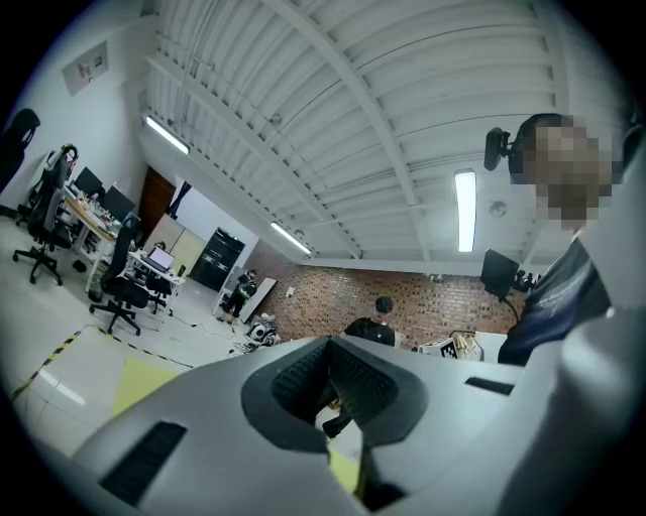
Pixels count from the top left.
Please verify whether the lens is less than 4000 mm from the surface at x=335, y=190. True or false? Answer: true
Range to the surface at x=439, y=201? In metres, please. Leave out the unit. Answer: 1.640
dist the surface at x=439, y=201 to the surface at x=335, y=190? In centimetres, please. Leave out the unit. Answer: 148.0
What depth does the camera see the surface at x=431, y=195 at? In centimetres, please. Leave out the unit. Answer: 162.7
